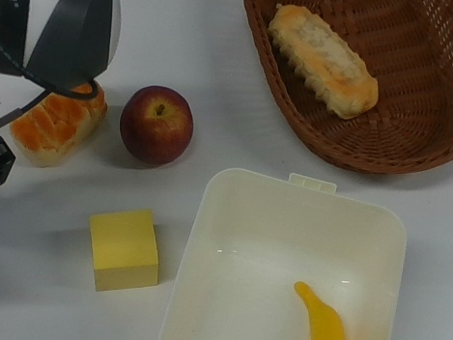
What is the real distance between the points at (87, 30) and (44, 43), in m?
0.032
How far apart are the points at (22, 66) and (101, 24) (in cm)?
6.7
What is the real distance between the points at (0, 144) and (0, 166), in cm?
2.2
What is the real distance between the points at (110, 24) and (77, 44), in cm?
3.1
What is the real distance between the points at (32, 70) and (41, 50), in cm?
2.4
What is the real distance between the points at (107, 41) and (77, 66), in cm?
2.9
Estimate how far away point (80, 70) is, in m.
0.634
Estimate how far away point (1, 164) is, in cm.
81.0
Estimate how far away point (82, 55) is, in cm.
62.2
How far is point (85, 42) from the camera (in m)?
0.618
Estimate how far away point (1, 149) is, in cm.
80.4
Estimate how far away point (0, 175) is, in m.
0.834
